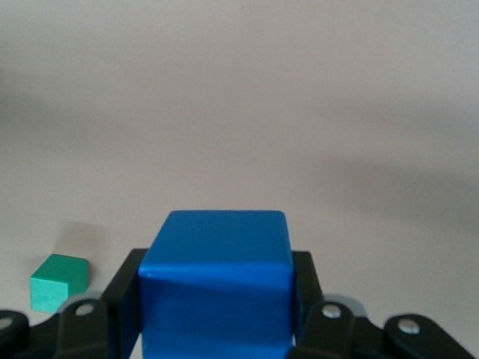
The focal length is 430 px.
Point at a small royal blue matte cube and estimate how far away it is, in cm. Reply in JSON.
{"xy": [215, 292], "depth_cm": 12.9}
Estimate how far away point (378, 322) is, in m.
0.534
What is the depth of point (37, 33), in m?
0.466
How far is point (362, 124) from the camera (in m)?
0.466
